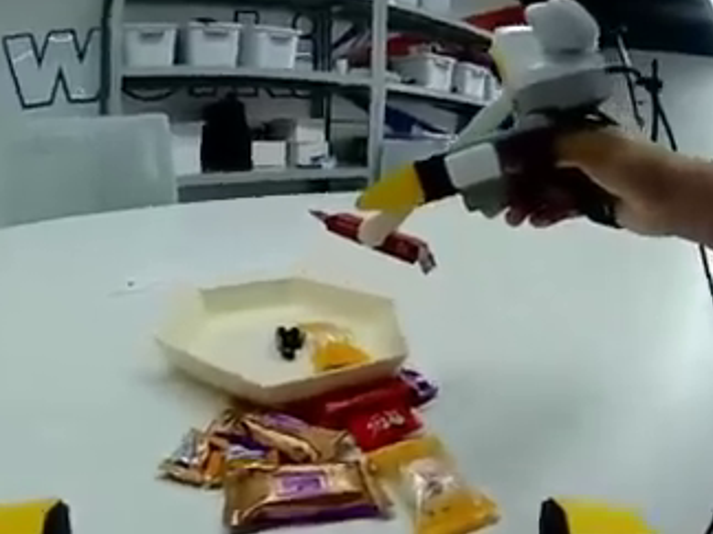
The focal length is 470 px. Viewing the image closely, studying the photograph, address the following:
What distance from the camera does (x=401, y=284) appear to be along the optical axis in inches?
24.08

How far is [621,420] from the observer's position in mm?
319

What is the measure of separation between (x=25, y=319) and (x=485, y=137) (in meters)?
0.494

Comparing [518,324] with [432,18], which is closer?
[518,324]

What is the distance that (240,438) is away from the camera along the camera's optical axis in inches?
10.65

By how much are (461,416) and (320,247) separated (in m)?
0.496

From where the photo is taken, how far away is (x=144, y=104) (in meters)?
2.370

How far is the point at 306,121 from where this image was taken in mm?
2720

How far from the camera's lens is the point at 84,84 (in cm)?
214.4

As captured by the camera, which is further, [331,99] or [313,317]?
[331,99]

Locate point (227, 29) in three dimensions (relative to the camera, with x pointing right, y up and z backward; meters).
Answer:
(-0.618, 1.228, -2.085)

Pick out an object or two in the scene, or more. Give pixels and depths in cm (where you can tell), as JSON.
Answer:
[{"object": "red bar", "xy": [399, 247], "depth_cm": 31.8}, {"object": "yellow packet", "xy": [339, 354]}, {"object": "cream hexagonal tray", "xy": [210, 332], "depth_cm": 42.1}]

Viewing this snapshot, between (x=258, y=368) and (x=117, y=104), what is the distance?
6.368 feet

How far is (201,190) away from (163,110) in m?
0.537

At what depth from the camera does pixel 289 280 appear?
1.620 feet

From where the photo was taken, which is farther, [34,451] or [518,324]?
[518,324]

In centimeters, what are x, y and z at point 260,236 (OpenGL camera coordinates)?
(-17.2, 5.7, -82.7)

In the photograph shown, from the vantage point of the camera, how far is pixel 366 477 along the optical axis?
0.242 meters
